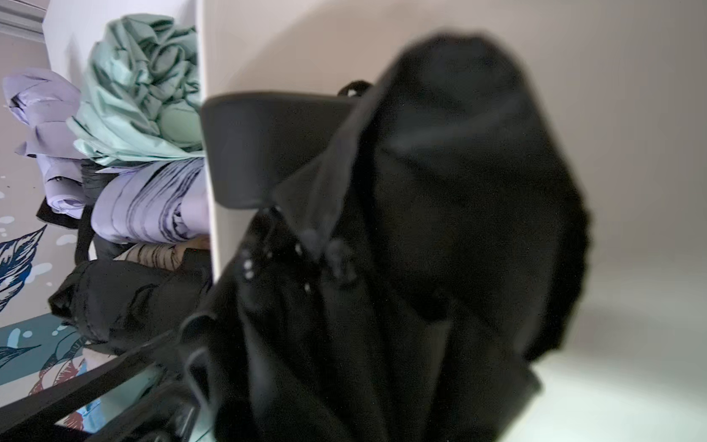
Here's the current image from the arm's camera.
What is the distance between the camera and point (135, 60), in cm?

Looks like 12.8 centimetres.

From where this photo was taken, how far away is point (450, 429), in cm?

Roughly 6.1 centimetres from the viewpoint.

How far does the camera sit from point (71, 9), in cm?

The camera is 36.6 centimetres from point (71, 9).

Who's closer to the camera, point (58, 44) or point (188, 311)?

Point (188, 311) is closest.

